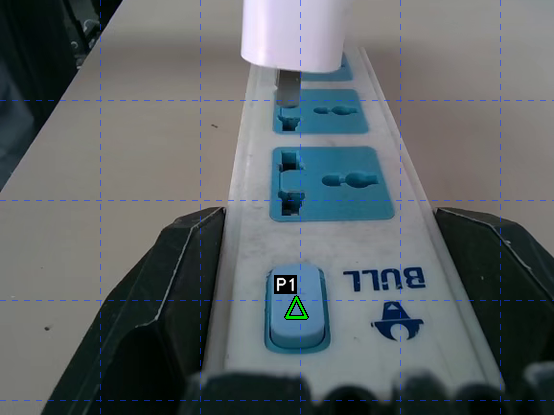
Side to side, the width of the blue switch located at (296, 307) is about 0.5 in.
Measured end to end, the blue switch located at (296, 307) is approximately 0.7 in.
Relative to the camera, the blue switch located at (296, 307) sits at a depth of 2.9 in.
